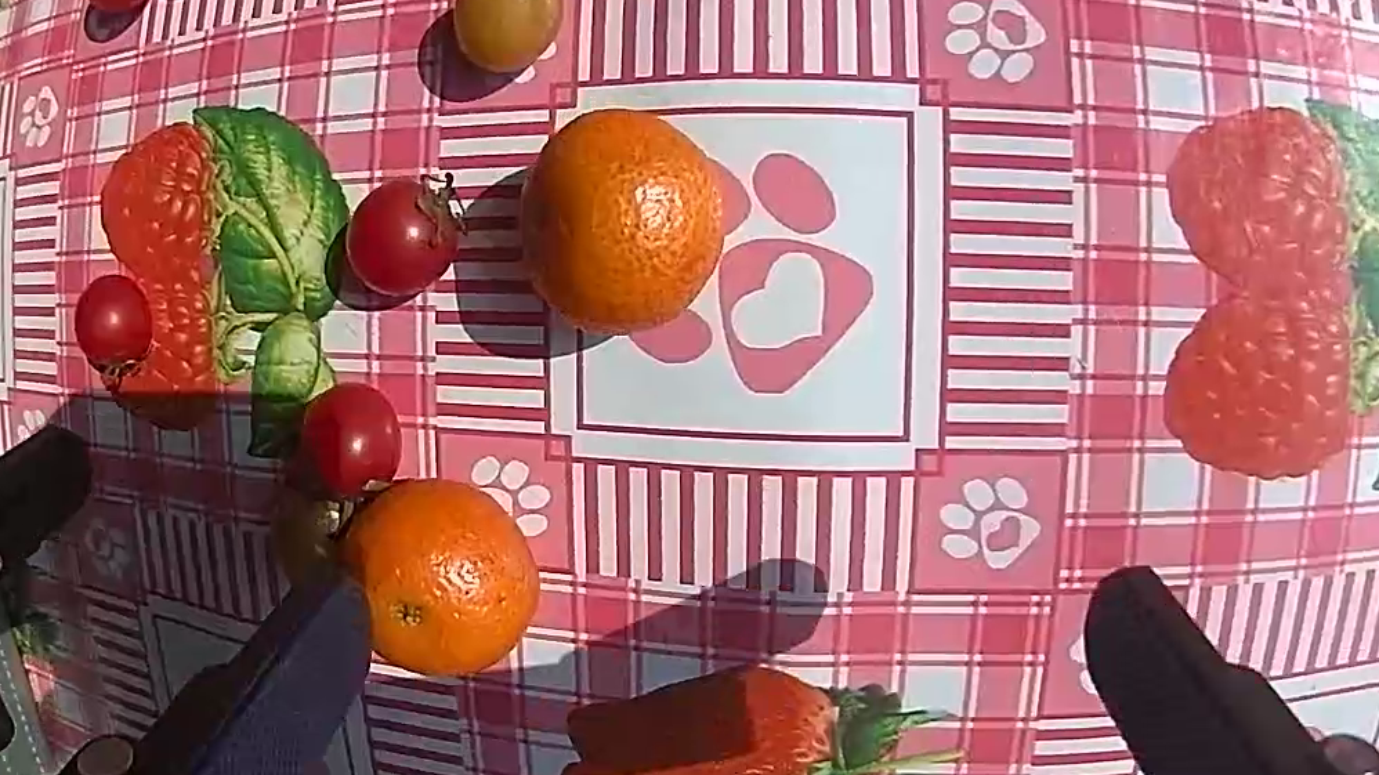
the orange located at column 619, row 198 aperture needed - 3.3 cm
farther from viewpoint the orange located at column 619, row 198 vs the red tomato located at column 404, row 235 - The red tomato
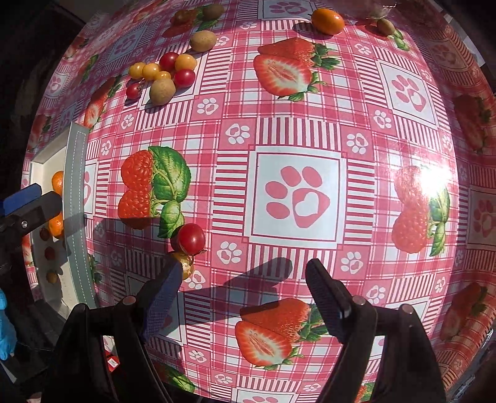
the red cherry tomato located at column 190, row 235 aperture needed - 2.1 cm
